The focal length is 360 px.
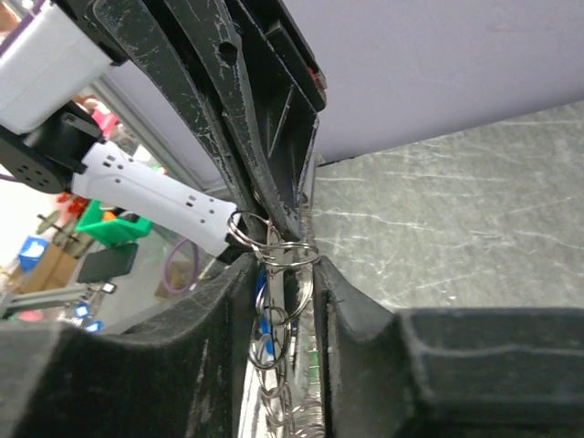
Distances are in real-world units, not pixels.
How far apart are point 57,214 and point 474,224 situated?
2.790 metres

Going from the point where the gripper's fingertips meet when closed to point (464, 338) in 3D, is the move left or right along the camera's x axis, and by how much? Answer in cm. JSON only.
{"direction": "right", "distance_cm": 1.8}

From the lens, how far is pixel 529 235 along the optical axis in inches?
18.37

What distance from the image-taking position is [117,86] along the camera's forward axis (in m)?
0.657

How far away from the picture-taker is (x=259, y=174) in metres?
0.148

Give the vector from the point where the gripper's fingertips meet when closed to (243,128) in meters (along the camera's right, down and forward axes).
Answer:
(-0.020, -0.053, -0.002)

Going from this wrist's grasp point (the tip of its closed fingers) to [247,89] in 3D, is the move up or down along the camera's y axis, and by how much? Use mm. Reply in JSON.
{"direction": "up", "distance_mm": 68}

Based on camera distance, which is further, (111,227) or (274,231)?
(111,227)

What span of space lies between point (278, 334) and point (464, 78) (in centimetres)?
59.8

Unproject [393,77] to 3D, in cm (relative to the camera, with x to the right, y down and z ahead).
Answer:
(15.9, -23.4, 60.0)

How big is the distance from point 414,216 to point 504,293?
0.170 meters

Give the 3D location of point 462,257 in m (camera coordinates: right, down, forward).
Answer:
(0.223, 0.056, 0.487)

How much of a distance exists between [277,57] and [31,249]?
8.905ft

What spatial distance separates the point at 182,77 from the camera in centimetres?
15.1

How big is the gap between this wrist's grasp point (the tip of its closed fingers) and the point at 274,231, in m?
0.013

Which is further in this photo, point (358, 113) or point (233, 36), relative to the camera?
point (358, 113)

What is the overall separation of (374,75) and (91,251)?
0.773 meters

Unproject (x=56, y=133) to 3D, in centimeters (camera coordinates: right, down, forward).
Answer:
(-26.8, -9.1, 39.2)

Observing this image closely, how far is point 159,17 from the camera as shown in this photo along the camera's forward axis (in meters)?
0.144

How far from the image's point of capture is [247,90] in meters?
0.146

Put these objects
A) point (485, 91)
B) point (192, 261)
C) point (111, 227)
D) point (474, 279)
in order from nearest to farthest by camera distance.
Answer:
point (474, 279) → point (485, 91) → point (192, 261) → point (111, 227)

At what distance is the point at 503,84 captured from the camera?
1.929 feet

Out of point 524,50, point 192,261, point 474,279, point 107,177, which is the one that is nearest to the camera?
point 107,177

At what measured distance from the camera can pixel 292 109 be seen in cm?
18.6

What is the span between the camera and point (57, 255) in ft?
7.533

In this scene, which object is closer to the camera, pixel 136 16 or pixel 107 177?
pixel 136 16

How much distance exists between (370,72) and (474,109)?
0.197 metres
